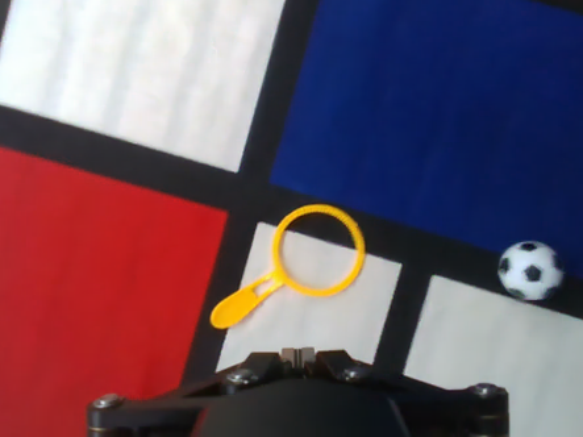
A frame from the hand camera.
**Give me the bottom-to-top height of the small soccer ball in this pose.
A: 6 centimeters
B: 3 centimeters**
B

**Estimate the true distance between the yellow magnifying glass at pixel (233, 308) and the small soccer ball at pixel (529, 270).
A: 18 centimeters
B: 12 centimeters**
A

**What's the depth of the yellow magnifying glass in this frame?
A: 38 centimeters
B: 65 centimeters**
A

